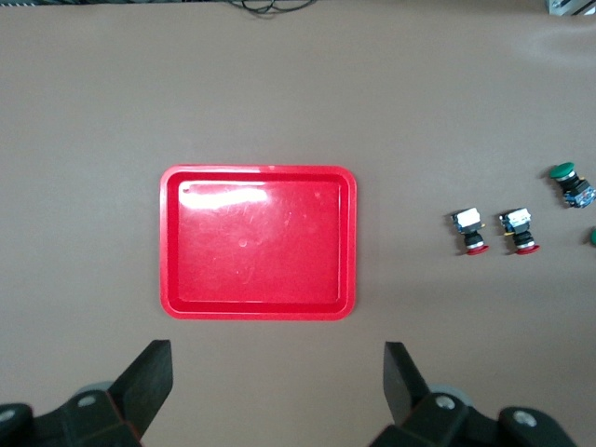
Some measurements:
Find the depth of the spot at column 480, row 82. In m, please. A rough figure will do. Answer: 0.64 metres
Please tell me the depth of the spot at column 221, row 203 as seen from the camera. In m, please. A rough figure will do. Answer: 0.64 metres
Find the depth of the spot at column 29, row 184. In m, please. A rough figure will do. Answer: 0.64 metres
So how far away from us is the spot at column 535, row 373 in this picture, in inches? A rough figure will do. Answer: 26 inches
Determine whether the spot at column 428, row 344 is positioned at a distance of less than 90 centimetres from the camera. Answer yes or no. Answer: Yes
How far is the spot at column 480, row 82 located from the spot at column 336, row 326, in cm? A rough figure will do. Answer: 51 centimetres
